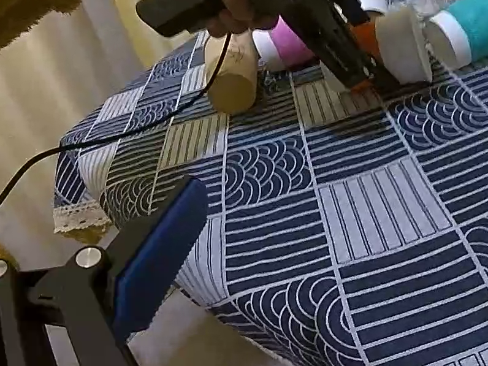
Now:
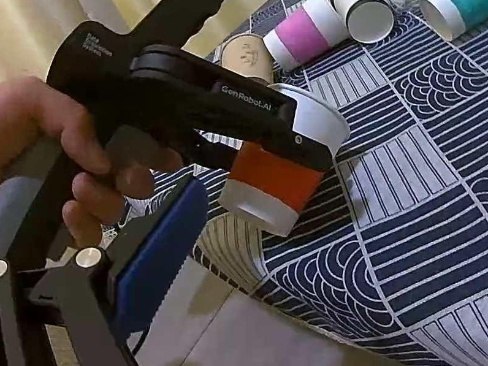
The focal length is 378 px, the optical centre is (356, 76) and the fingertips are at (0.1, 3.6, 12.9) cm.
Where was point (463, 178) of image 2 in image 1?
[457, 224]
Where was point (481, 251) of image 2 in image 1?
[471, 307]
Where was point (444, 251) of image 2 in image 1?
[431, 303]
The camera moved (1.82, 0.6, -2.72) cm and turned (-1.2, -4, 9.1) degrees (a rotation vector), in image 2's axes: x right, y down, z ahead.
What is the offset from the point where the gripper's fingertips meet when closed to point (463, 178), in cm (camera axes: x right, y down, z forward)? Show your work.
Match in image 1: (457, 224)
Lens distortion: too large to triangulate
Estimated depth ≈ 23.0 cm
Right of the camera ≈ 6.9 cm
Down from the camera ≈ 6.6 cm
From the fingertips = (right, down, depth) - fingertips = (6.9, 6.6, 23.0) - (0.1, 3.6, 12.9) = (6.8, 3.0, 10.1) cm
If I closed now, would that point be between the fingertips? no
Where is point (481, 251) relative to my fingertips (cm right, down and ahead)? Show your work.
Match in image 1: (471, 307)
Lens distortion: too large to triangulate
Estimated depth ≈ 18.4 cm
Right of the camera ≈ 6.9 cm
Down from the camera ≈ 9.7 cm
From the fingertips = (right, down, depth) - fingertips = (6.9, 9.7, 18.4) - (0.1, 3.6, 12.9) = (6.8, 6.1, 5.5) cm
If I closed now, would that point be between the fingertips? no
